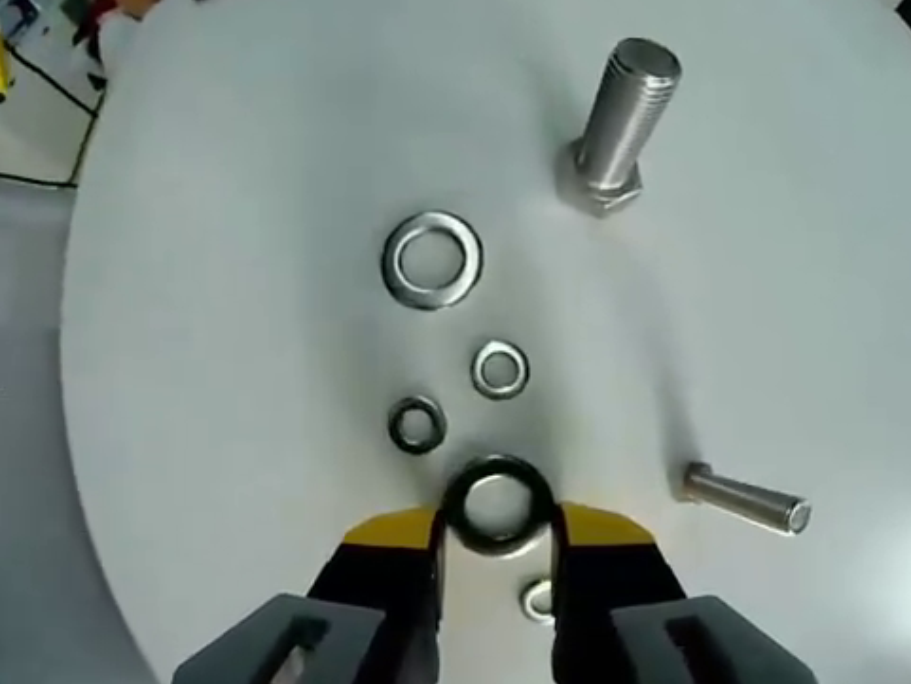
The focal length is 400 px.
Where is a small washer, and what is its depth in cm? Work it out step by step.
Location: (482, 370)
Edges: (479, 350), (520, 392)
Span in the image = √((520 − 479)² + (392 − 350)²) = 59 px
Actual span ≈ 2.0 cm
Depth = focal length × actual span / span in the image = 400 × 2.0 / 59 = 13.6 cm
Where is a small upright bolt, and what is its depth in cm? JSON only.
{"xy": [745, 499], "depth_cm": 8.6}
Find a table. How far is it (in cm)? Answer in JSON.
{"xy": [239, 97], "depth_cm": 16.1}
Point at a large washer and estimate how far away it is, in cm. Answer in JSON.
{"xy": [499, 472], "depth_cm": 12.6}
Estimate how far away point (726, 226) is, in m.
0.142
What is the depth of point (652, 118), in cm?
9.5
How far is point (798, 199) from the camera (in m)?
0.144
